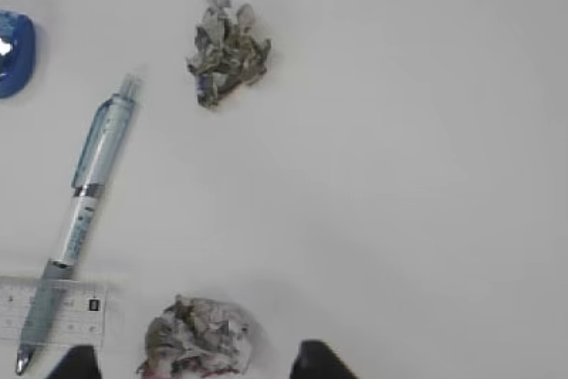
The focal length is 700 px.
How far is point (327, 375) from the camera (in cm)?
10.2
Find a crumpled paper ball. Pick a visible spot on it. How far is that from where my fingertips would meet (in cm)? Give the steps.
Where the fingertips would meet: at (190, 363), depth: about 12.1 cm
Crumpled paper ball: at (198, 332), depth: about 30.3 cm
Ahead = object depth - fingertip depth = 30.3 - 12.1 = 18.2 cm
Right of the fingertips: about 0.2 cm
Down from the fingertips: about 2.5 cm
Total distance = sqrt(ahead^2 + right^2 + down^2) = sqrt(18.2^2 + 0.2^2 + 2.5^2) = 18.4 cm
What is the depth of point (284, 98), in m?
0.318
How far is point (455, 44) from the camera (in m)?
0.305
